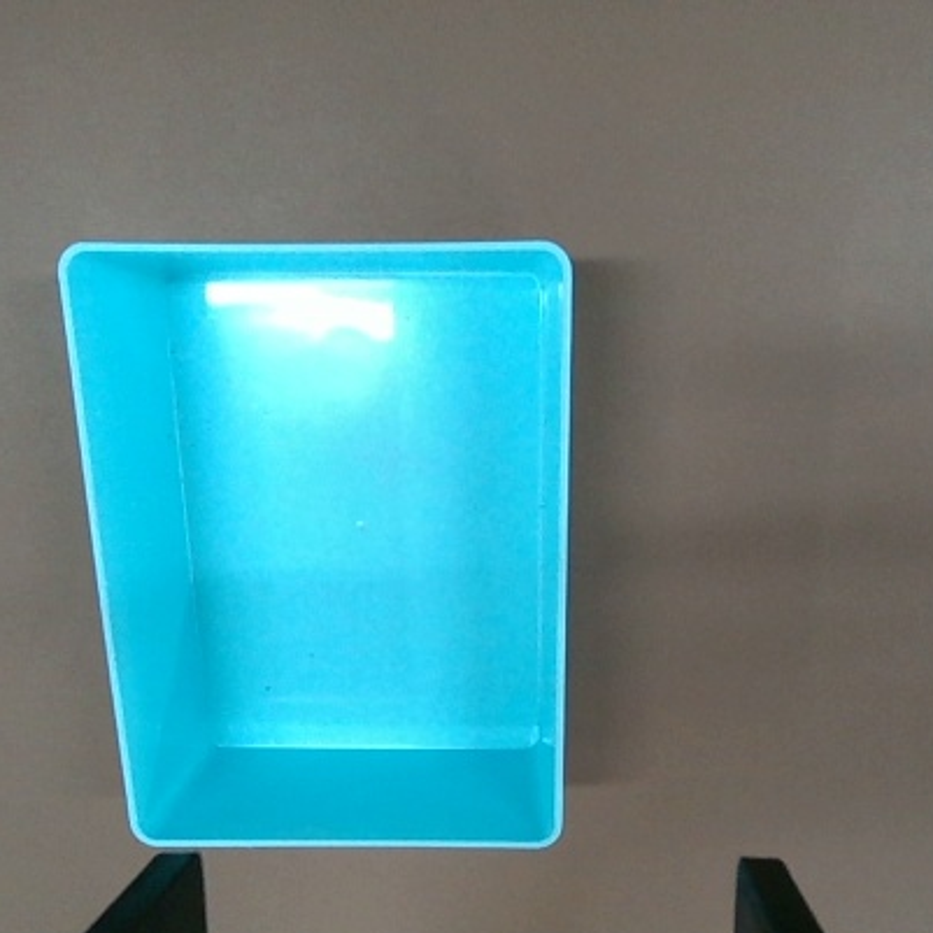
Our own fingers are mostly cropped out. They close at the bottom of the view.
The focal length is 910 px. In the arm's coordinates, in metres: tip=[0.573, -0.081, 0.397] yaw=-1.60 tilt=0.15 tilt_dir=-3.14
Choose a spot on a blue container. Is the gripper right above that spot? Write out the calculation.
Blue container: pixel (324, 429)
Where the gripper would land: (505, 514)
Error right in the image ≈ -0.108 m
Error up in the image ≈ 0.055 m
Image right, in the arm's axes = (cos(yaw), sin(yaw)) = (cos(-1.60), sin(-1.60)) = (-0.029, -1.000)
Image up, in the arm's axes = (-sin(yaw), cos(yaw)) = (1.000, -0.029)
Move = error right × image right + error up × image up = -0.108 × (-0.029, -1.000) + 0.055 × (1.000, -0.029) = (0.058, 0.106) m
Goal = tip + move = (0.573, -0.081) + (0.058, 0.106) = (0.631, 0.025) m
Length of the move = √(0.058² + 0.106²) = 0.121 m
Lined up (within 0.02 m)? 0.121 ≥ 0.02, so no
